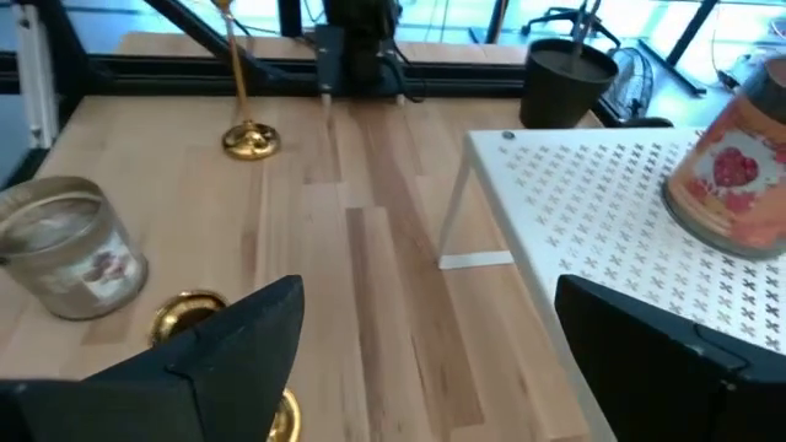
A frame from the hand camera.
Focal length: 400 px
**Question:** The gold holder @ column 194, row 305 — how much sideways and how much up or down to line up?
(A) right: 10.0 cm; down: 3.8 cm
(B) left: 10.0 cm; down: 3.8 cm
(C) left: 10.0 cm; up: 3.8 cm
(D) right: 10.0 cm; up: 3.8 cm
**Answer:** (B)

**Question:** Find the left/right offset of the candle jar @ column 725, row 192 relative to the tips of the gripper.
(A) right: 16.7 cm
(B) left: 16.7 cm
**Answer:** (A)

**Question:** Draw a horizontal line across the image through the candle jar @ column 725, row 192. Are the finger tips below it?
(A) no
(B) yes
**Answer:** (B)

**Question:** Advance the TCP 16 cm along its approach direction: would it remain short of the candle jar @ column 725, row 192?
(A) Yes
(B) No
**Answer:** (B)

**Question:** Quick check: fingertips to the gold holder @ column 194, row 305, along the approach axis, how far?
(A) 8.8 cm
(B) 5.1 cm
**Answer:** (B)

